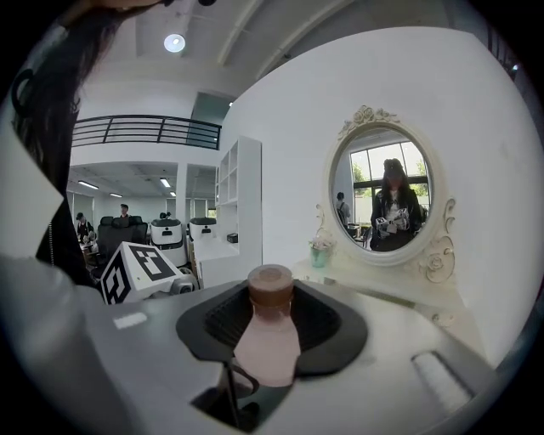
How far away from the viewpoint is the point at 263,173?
1230 millimetres

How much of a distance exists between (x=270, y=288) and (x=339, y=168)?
26.29 inches

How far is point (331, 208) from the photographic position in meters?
0.601

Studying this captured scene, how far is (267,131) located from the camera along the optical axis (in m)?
1.150

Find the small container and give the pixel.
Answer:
[266, 344]

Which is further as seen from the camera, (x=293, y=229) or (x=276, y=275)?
(x=293, y=229)

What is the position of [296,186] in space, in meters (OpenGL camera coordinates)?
(0.161, 0.200, -0.844)

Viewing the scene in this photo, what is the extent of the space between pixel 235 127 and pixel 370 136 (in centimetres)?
229.2

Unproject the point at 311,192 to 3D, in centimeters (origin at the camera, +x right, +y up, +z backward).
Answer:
(23.0, 13.9, -72.8)

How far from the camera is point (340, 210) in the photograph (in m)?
0.592

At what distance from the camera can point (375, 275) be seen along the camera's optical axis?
0.421m

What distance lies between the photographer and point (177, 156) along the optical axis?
251.0 cm

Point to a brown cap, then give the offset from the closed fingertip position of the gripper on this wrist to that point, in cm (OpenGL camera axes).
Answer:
[269,285], offset (0.5, 0.2, 1.8)

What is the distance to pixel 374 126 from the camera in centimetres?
40.3

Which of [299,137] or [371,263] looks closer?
[371,263]

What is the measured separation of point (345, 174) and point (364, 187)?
0.111 metres

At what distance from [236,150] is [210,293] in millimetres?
1427

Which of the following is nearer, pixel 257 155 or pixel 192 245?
pixel 257 155

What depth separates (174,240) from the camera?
1.868 metres
